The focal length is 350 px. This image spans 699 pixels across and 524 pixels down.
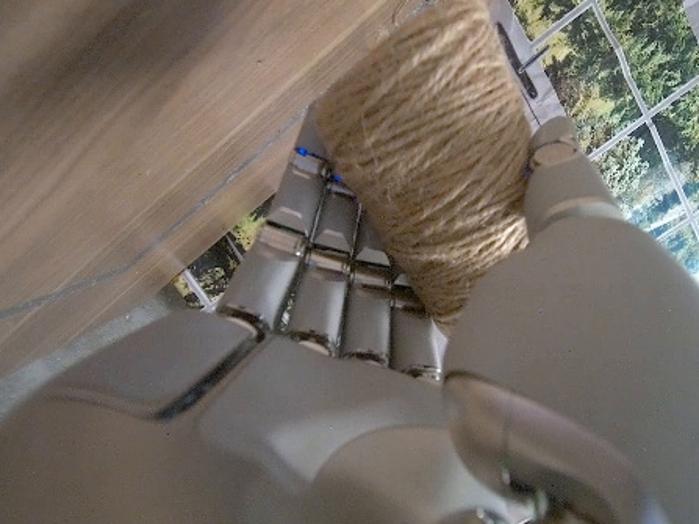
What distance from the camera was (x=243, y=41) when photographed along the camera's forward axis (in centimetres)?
20.7

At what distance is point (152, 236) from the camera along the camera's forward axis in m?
0.413

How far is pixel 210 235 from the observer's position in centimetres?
61.9

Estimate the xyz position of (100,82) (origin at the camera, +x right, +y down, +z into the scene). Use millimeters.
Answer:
(-100, -69, 170)

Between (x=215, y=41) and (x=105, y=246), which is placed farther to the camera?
(x=105, y=246)

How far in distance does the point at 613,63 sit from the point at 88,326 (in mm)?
899

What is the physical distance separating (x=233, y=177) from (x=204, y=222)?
0.400 ft

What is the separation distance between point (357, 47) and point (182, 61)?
7.08 inches

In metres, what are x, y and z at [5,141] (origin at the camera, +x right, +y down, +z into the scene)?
(-0.131, -0.043, 0.167)

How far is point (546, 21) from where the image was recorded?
0.528 m

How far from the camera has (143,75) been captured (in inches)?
7.16

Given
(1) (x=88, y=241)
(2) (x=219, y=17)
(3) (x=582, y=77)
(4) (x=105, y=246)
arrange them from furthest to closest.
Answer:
(3) (x=582, y=77) > (4) (x=105, y=246) > (1) (x=88, y=241) > (2) (x=219, y=17)

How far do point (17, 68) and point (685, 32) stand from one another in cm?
80.2

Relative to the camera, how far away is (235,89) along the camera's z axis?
0.248 m

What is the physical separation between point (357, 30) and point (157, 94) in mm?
163

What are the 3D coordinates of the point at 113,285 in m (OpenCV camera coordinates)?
(-0.273, 0.028, 0.476)

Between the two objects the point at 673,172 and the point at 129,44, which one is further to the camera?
the point at 673,172

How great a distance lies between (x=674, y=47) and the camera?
1.637 feet

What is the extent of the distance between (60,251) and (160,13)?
0.206 m

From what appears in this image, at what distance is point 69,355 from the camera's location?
0.598m

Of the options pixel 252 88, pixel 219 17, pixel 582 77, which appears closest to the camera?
pixel 219 17

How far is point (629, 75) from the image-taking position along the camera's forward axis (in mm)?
518

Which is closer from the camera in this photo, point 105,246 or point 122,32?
point 122,32
